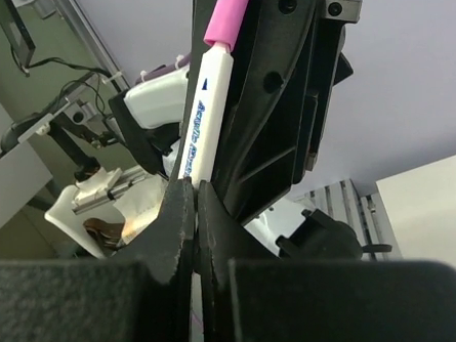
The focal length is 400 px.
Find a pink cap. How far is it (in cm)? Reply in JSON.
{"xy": [229, 13], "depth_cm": 16.3}
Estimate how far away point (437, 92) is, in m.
0.66
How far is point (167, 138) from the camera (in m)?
0.53
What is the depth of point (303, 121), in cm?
19.0
